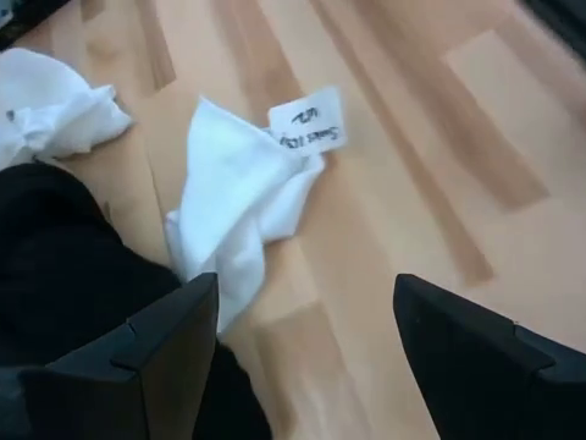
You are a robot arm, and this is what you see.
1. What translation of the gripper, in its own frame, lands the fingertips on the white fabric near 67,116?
left by 176 millimetres, then up by 30 millimetres, then forward by 227 millimetres
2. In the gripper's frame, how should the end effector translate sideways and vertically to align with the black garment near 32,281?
left by 142 millimetres, then down by 46 millimetres
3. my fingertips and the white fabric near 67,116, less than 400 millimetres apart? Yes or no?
yes
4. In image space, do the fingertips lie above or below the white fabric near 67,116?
below
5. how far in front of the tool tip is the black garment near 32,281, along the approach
about 93 millimetres
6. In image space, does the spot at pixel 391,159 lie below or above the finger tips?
above
